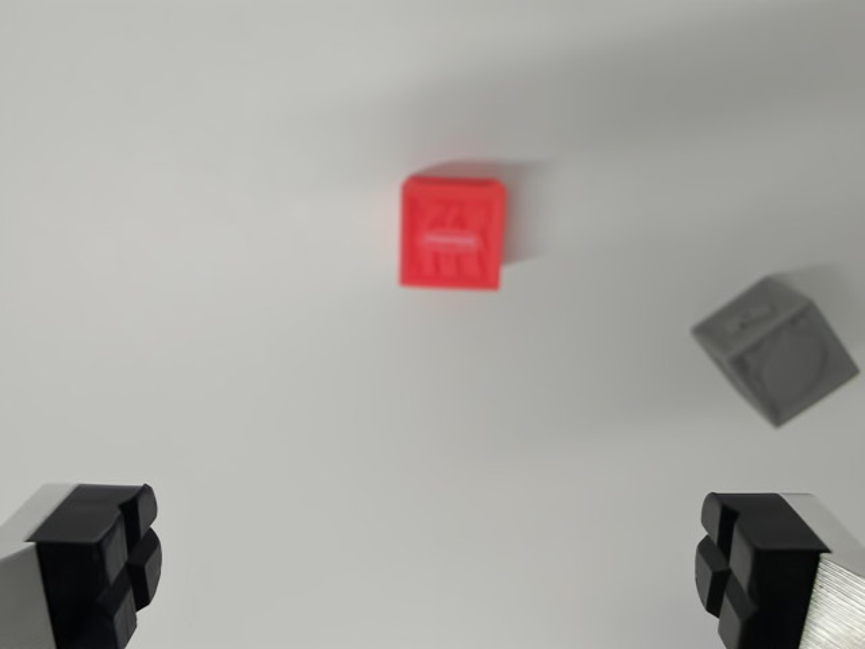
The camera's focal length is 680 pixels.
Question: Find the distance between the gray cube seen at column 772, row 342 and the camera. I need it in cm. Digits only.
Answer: 37

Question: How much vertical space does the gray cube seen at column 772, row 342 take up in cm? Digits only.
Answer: 5

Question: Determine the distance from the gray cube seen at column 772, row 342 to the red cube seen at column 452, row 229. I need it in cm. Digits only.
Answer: 18

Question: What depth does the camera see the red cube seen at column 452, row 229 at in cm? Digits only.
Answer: 36

